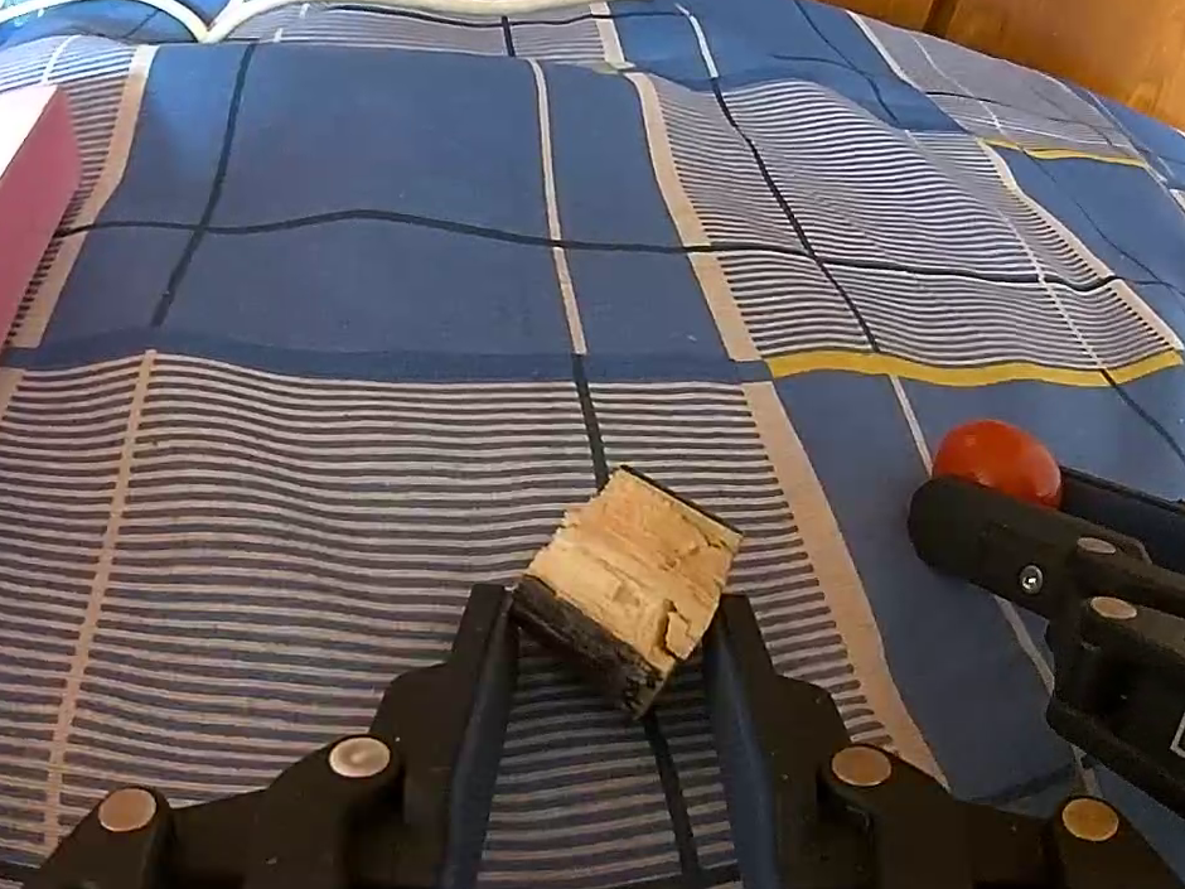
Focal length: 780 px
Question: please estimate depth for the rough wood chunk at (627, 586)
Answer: Maybe 106 millimeters.

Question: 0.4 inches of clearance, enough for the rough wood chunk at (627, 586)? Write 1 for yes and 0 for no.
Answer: 0

